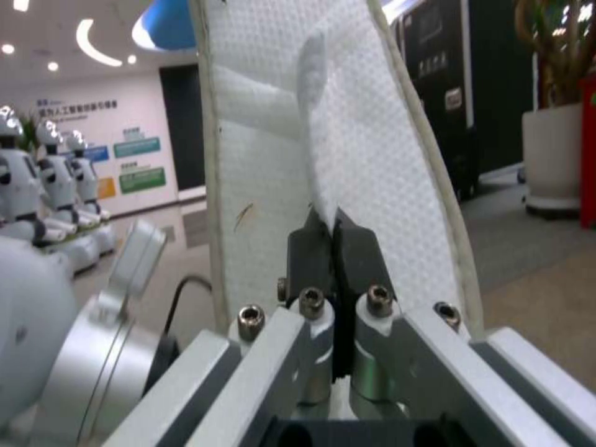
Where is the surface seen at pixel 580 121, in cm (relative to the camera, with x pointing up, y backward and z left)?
(39.7, -155.2, -147.5)

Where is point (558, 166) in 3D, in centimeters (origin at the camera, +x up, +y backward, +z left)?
(23.7, -166.2, -145.7)

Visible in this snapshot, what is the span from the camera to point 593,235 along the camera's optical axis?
1.310m

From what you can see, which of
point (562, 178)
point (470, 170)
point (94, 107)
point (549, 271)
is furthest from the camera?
point (94, 107)

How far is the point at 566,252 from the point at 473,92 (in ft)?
4.551

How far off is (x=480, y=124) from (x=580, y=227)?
112.7 centimetres

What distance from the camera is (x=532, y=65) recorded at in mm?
2420

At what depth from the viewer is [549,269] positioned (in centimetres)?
113.4

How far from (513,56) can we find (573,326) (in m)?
2.167

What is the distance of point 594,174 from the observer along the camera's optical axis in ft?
4.836

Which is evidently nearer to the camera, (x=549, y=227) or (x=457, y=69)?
(x=549, y=227)

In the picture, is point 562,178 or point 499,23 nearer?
point 562,178

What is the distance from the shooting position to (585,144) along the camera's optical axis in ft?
4.951

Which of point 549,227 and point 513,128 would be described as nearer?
point 549,227

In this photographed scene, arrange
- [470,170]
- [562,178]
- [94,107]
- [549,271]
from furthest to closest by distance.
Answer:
[94,107]
[470,170]
[562,178]
[549,271]

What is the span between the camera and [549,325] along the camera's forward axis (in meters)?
0.864

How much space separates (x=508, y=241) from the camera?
56.69 inches

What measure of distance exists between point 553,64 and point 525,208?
0.639 meters

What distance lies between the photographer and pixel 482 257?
4.453 ft

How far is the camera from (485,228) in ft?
5.503

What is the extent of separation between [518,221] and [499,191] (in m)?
0.748

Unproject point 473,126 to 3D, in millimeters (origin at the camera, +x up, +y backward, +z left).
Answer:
(537, -2209, -1297)

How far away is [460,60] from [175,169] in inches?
193.21
